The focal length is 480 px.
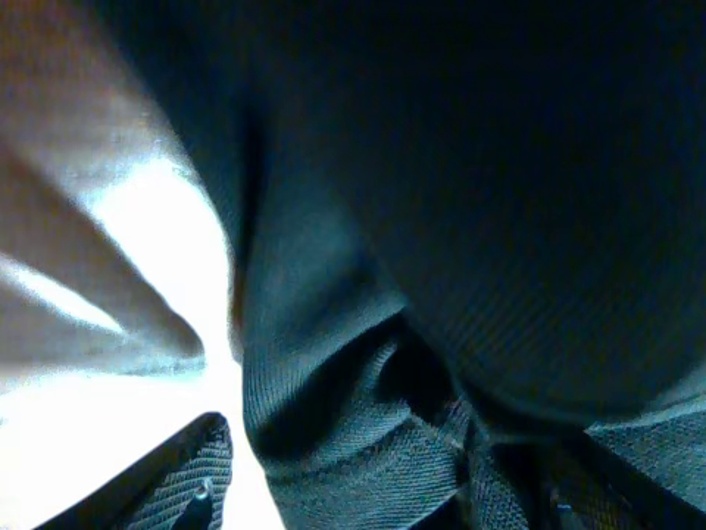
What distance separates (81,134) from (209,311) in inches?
1.51

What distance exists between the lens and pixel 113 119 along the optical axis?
68 mm

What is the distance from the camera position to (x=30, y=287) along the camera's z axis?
0.249 ft

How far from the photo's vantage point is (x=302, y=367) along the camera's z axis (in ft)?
0.325

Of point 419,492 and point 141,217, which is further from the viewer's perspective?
point 419,492

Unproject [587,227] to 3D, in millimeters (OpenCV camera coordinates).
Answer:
(45, -7, 89)

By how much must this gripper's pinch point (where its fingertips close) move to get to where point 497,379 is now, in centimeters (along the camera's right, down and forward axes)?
(2.5, -1.1, -0.2)

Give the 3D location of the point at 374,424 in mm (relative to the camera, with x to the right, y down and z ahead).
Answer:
(5, 35, 104)

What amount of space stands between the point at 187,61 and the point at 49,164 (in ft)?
0.078

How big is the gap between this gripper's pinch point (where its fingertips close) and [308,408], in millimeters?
17

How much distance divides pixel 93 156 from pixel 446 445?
0.287 ft

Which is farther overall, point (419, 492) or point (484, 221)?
point (419, 492)

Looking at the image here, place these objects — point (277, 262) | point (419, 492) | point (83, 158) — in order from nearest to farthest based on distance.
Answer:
point (83, 158) < point (277, 262) < point (419, 492)

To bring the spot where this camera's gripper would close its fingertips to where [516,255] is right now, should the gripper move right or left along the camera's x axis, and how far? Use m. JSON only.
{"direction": "right", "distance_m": 0.026}

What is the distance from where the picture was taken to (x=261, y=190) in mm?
84

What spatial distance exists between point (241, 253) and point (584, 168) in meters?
0.067

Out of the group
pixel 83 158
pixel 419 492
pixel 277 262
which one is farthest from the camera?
pixel 419 492

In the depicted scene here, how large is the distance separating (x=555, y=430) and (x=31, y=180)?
3.52 inches

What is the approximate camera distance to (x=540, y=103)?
86 mm

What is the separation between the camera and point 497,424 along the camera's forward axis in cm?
9.0

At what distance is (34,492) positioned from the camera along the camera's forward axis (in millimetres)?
99

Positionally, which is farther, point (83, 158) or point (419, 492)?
point (419, 492)

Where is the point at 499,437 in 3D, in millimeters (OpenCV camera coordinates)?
(28, 33, 89)

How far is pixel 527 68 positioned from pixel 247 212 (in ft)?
0.186

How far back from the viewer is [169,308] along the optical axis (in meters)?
0.089

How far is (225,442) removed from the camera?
0.321 feet

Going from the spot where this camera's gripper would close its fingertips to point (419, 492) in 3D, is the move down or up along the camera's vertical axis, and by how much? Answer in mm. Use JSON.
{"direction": "down", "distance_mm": 20}
